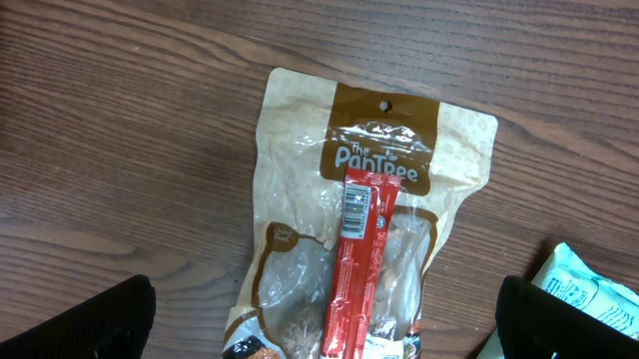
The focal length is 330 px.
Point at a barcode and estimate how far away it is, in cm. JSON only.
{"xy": [355, 192], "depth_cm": 19.6}
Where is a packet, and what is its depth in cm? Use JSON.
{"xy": [333, 128], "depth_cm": 20.3}
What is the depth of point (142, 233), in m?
0.236
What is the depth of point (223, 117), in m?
0.219
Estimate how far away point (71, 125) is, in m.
0.221
